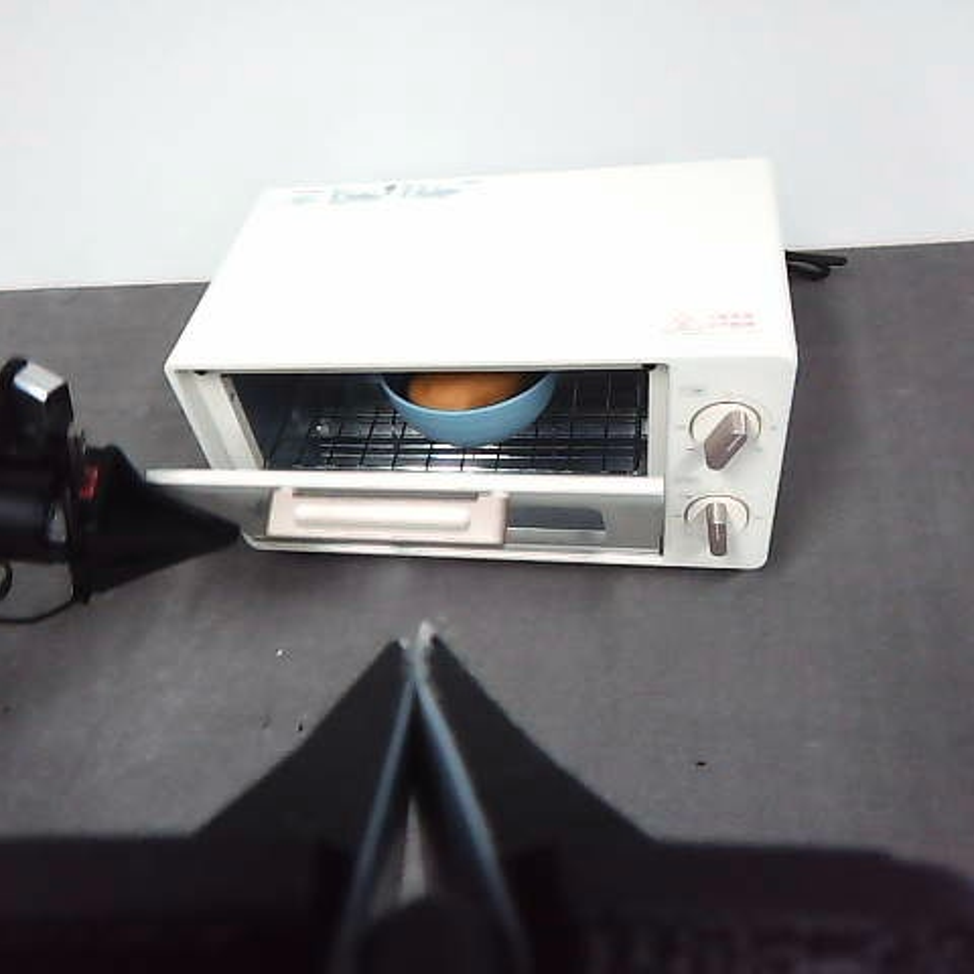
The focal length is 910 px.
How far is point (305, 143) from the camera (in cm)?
85.9
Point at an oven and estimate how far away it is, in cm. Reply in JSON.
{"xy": [508, 244], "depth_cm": 57.9}
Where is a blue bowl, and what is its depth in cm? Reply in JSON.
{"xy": [471, 416], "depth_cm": 56.6}
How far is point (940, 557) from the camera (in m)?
0.614
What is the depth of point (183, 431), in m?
0.813
